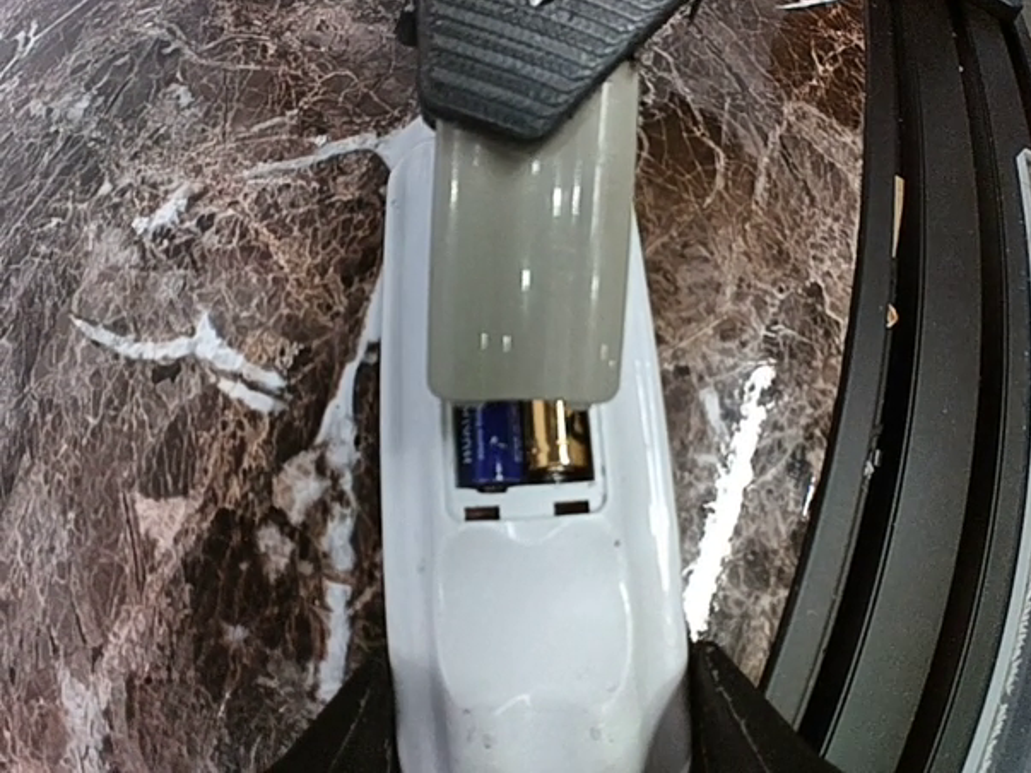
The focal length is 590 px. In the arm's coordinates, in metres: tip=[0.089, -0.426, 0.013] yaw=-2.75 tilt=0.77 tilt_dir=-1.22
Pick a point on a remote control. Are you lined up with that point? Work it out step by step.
Remote control: at (530, 619)
Going straight down, the gripper lands at: (546, 675)
Gap right in the picture ≈ -0.003 m
Gap up in the picture ≈ 0.011 m
Picture right, in the arm's axes = (cos(yaw), sin(yaw)) = (cos(-2.75), sin(-2.75)) = (-0.924, -0.382)
Picture up, in the arm's axes = (-sin(yaw), cos(yaw)) = (0.382, -0.924)
Move = gap right × picture right + gap up × picture up = -0.003 × (-0.924, -0.382) + 0.011 × (0.382, -0.924) = (0.007, -0.009) m
New position = tip + move = (0.089, -0.426) + (0.007, -0.009) = (0.096, -0.435) m
Distance to move = √(0.007² + (-0.009)²) = 0.011 m
Lined up (within 0.02 m)? 0.011 < 0.02, so yes
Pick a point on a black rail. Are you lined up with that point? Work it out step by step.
Black rail: at (907, 380)
Going straight down, the gripper lands at: (546, 675)
Gap right in the picture ≈ 0.084 m
Gap up in the picture ≈ 0.053 m
Picture right, in the arm's axes = (cos(yaw), sin(yaw)) = (cos(-2.75), sin(-2.75)) = (-0.924, -0.382)
Picture up, in the arm's axes = (-sin(yaw), cos(yaw)) = (0.382, -0.924)
Move = gap right × picture right + gap up × picture up = 0.084 × (-0.924, -0.382) + 0.053 × (0.382, -0.924) = (-0.057, -0.081) m
New position = tip + move = (0.089, -0.426) + (-0.057, -0.081) = (0.032, -0.507) m
Distance to move = √((-0.057)² + (-0.081)²) = 0.099 m
Lined up (within 0.02 m)? 0.099 ≥ 0.02, so no
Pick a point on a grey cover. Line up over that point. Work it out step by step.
Grey cover: at (522, 277)
Going straight down, the gripper lands at: (546, 675)
Gap right in the picture ≈ -0.004 m
Gap up in the picture ≈ 0.049 m
Picture right, in the arm's axes = (cos(yaw), sin(yaw)) = (cos(-2.75), sin(-2.75)) = (-0.924, -0.382)
Picture up, in the arm's axes = (-sin(yaw), cos(yaw)) = (0.382, -0.924)
Move = gap right × picture right + gap up × picture up = -0.004 × (-0.924, -0.382) + 0.049 × (0.382, -0.924) = (0.022, -0.044) m
New position = tip + move = (0.089, -0.426) + (0.022, -0.044) = (0.111, -0.470) m
Distance to move = √(0.022² + (-0.044)²) = 0.049 m
Lined up before moving (within 0.02 m)? 0.049 ≥ 0.02, so no
